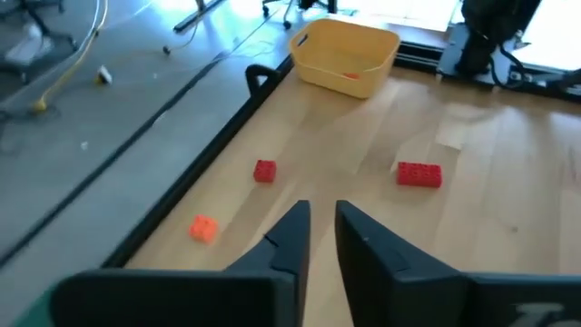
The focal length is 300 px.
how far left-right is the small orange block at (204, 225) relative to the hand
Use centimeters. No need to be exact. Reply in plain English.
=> Estimate: 14 centimetres to the left.
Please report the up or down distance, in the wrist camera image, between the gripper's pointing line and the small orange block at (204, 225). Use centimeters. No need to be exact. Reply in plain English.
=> That's 18 centimetres down, gripper frame.
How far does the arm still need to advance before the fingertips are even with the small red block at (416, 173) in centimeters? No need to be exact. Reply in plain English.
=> Looks like 33 centimetres.
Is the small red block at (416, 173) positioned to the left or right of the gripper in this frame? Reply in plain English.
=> Hmm, right.
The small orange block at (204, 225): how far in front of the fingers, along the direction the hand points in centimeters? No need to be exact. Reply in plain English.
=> 28 centimetres ahead.
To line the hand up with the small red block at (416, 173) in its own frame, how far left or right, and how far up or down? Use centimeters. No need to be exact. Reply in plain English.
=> It's 18 centimetres to the right and 11 centimetres down in the gripper's frame.
